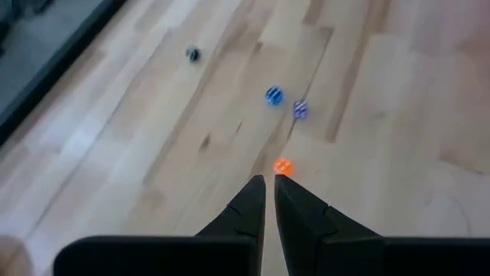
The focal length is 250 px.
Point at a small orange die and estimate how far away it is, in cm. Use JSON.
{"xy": [283, 164], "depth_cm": 24.2}
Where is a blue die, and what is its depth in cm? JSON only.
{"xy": [274, 93], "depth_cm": 27.1}
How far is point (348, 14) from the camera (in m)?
0.32
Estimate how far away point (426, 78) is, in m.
0.26
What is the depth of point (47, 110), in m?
0.35
